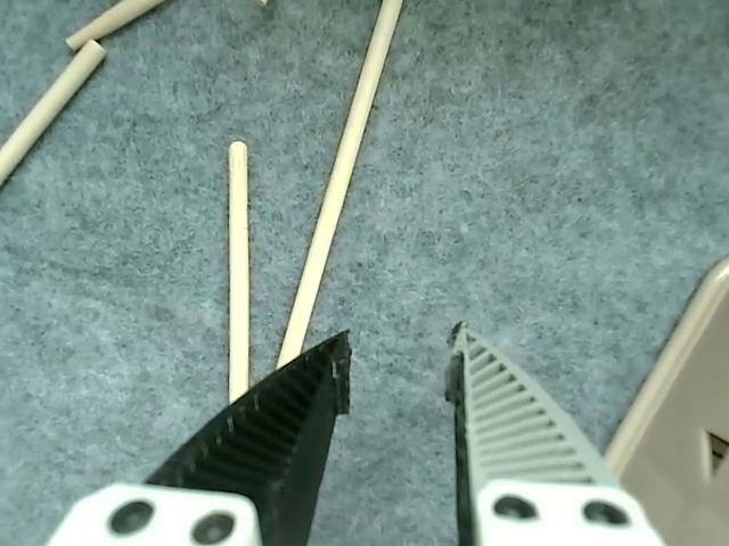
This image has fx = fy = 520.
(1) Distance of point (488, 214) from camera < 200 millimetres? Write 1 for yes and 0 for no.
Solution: 1
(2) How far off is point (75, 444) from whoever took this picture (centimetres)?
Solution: approximately 15.4 centimetres
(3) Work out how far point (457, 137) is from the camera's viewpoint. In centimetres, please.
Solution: approximately 15.0 centimetres
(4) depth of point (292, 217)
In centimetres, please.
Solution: approximately 15.2 centimetres
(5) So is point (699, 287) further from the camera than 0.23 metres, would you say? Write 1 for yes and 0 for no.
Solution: 0
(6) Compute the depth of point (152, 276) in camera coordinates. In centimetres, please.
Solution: approximately 15.4 centimetres
